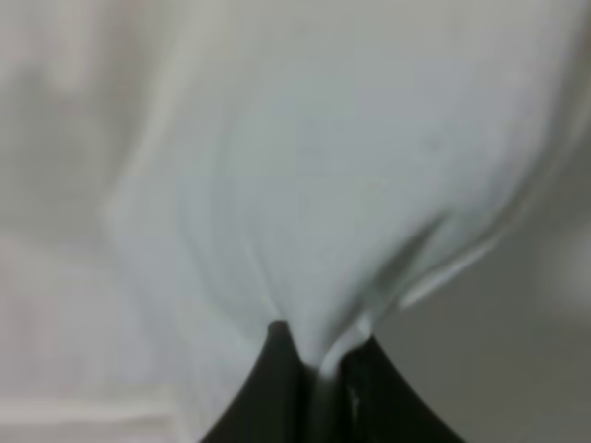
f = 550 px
Depth to the spot at pixel [498, 45], please.
approx. 18.8 cm
Find the distance between the spot at pixel [498, 45] and the spot at pixel [400, 425].
approx. 15.0 cm
Which has more distance from the camera: the spot at pixel [81, 383] or the spot at pixel [249, 421]?
the spot at pixel [81, 383]
How far away does the spot at pixel [476, 133] sit from the point where this was shot?
approx. 19.0 cm
Length of the straight line joining the spot at pixel [249, 421] and the spot at pixel [115, 125]?
approx. 14.9 cm
How far is the spot at pixel [115, 125] from me, looking through this camera?
approx. 20.3 cm
i need the depth for the spot at pixel [462, 377]
approx. 20.4 cm
Tell me the distance between the camera and the spot at pixel [400, 425].
approx. 8.0 cm
